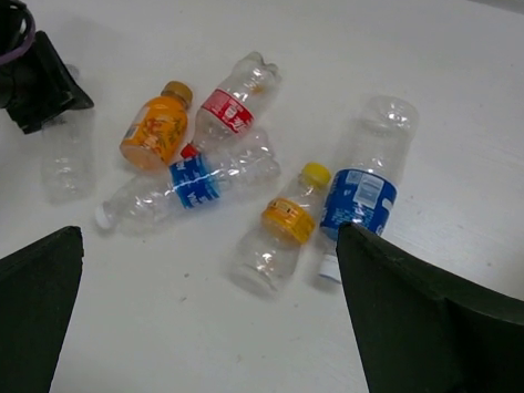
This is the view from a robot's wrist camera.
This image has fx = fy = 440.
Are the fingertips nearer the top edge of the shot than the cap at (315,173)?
No.
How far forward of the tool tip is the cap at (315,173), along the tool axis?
0.235 metres forward.
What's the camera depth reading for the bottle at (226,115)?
Estimated at 0.522 metres.
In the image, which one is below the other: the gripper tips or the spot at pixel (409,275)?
The spot at pixel (409,275) appears below the gripper tips in the image.
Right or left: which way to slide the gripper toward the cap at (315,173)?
Right for the cap at (315,173).
